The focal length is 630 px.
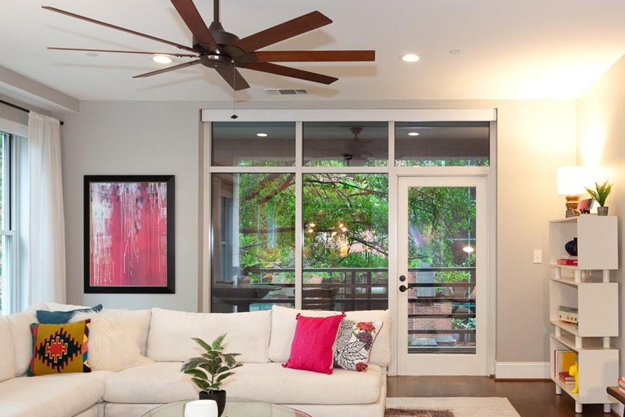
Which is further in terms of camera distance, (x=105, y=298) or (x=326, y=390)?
(x=105, y=298)

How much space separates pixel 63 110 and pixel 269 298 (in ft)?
8.68

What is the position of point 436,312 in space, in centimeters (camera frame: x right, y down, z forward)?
(125, 104, 608)

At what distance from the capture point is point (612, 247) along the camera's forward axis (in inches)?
173

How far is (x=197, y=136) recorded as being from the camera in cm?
642

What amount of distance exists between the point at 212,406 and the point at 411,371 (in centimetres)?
351

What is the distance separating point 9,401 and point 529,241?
432cm

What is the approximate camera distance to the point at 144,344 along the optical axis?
4.81 meters

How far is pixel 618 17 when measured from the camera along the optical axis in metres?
3.75

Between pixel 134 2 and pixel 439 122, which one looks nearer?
pixel 134 2

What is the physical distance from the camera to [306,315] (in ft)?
15.0

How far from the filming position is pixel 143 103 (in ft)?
21.5

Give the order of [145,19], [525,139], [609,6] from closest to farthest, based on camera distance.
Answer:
1. [609,6]
2. [145,19]
3. [525,139]

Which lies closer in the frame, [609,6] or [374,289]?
[609,6]

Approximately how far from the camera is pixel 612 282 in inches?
172

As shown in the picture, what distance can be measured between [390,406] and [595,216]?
2.18 metres

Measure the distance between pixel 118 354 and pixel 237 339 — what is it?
800mm

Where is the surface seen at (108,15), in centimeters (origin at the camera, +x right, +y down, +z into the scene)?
(-123, -118, 425)

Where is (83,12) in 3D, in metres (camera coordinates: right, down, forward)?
(-1.37, -1.19, 4.25)

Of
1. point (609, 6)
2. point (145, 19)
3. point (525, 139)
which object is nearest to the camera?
point (609, 6)

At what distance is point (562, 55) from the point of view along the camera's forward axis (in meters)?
4.52

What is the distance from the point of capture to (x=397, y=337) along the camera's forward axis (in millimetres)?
6159

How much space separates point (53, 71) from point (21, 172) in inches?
45.0
